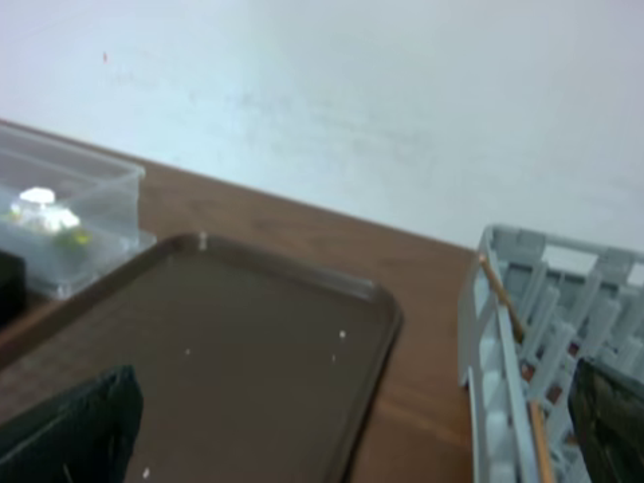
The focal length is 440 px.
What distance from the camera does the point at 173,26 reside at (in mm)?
666

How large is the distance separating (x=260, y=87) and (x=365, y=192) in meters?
0.22

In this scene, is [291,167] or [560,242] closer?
[560,242]

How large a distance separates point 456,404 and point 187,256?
34.3 centimetres

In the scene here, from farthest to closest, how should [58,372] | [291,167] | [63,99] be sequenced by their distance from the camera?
[63,99] > [291,167] > [58,372]

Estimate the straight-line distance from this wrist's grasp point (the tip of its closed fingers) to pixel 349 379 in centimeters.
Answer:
30.5

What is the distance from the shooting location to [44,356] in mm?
379

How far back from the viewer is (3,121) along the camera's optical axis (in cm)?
89.2

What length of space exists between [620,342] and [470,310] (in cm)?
16.3

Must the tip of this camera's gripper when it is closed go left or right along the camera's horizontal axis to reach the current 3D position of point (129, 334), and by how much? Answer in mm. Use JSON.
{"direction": "left", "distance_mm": 182}

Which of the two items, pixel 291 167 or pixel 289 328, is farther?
pixel 291 167

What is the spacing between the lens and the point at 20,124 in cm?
88.3

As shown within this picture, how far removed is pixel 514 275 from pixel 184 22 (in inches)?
23.05

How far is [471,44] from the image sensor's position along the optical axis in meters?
0.52

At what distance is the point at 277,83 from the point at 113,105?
0.33m

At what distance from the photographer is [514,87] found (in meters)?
0.52

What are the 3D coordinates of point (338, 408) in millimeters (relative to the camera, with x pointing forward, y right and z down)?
(357, 14, 137)

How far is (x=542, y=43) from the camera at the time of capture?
19.27 inches

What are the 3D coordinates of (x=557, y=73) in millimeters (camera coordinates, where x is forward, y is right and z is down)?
(495, 279, -199)

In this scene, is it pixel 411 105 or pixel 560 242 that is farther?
pixel 411 105

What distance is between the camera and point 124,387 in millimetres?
94

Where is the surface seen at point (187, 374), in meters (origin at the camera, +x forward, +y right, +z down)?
(0.374, -0.113, 0.113)

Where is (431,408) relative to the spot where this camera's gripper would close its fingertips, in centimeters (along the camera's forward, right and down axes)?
(27.4, 8.9, 10.9)

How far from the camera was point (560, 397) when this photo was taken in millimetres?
366

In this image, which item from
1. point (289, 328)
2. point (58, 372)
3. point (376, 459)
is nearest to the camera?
point (376, 459)

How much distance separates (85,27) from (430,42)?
56.8cm

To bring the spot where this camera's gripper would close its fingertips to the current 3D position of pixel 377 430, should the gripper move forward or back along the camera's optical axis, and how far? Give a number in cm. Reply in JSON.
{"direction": "forward", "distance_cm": 25.0}
